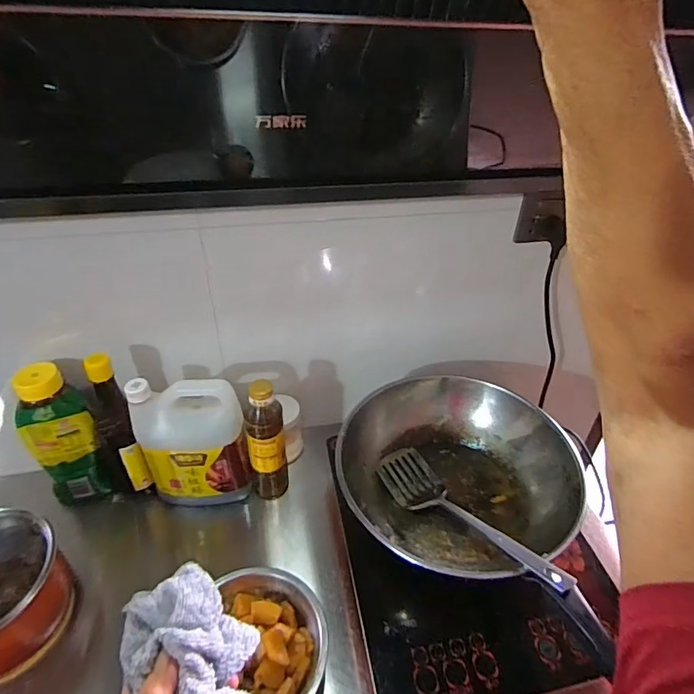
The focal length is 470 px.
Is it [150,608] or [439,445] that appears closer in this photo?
[150,608]

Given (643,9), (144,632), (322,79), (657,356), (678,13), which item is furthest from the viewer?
(322,79)

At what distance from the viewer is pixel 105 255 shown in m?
0.709

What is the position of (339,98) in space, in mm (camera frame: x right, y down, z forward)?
(-13, -456, 846)

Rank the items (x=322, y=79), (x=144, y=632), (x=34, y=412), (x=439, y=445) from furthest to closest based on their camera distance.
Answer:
(x=322, y=79) > (x=439, y=445) > (x=34, y=412) > (x=144, y=632)

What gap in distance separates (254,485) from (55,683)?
364 millimetres

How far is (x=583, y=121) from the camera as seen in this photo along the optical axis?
183 mm

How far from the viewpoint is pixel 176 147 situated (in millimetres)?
1006

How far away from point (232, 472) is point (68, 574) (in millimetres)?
236

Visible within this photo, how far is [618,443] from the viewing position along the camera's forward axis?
239mm

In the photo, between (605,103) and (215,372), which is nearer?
(605,103)

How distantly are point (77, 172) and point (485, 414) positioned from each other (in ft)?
2.759

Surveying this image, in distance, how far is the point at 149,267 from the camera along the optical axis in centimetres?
71.6

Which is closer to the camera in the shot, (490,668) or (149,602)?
(149,602)

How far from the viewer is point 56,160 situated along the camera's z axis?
2.782 ft

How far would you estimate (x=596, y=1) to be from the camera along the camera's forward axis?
0.526ft

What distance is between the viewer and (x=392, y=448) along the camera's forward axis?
0.740 m

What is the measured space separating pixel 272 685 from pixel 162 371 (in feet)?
1.430

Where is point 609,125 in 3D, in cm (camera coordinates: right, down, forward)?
(10.3, -8.7, 17.7)

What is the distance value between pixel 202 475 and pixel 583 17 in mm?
692

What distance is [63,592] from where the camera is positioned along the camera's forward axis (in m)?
0.645

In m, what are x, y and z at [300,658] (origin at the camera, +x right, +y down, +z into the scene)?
(-0.052, 0.357, 0.567)

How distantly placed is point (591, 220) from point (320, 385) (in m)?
0.639
